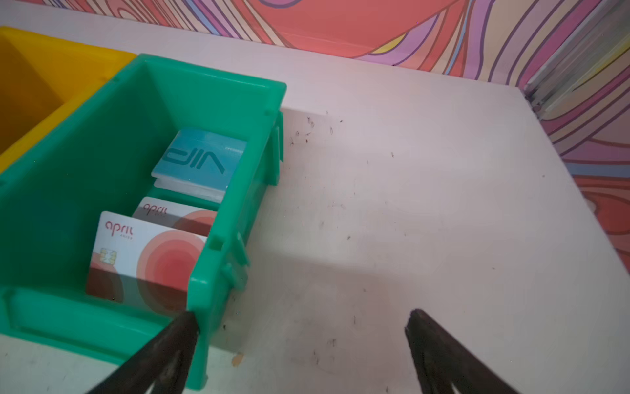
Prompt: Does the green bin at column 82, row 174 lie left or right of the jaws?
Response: left

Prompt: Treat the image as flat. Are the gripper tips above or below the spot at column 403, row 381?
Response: above

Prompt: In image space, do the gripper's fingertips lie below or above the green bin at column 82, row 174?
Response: below

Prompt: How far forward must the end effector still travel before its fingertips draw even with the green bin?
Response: about 0.071 m

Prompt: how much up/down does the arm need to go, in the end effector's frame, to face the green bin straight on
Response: up by 0.036 m

